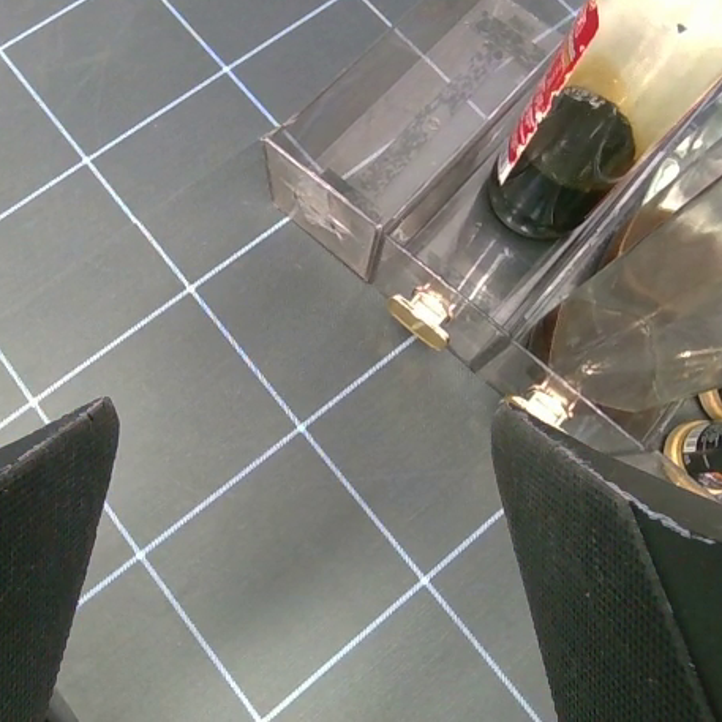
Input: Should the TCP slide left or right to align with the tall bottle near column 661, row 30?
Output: Right
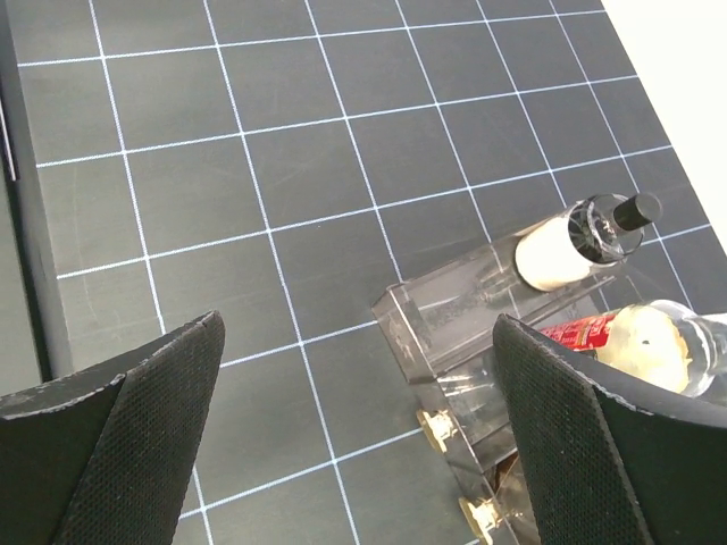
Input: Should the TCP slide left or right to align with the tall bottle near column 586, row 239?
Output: Right
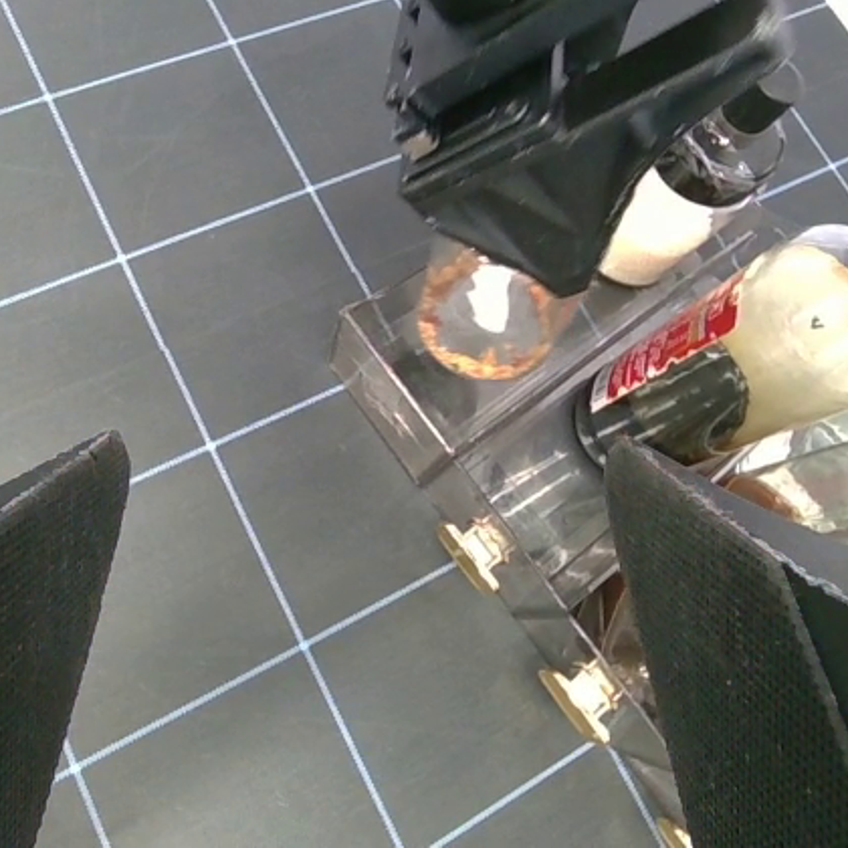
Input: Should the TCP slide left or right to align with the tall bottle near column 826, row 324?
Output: Right
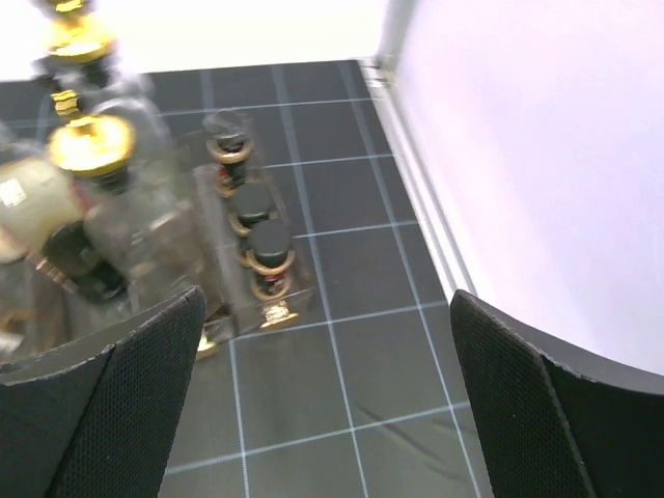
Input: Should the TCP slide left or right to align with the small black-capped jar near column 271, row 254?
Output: Left
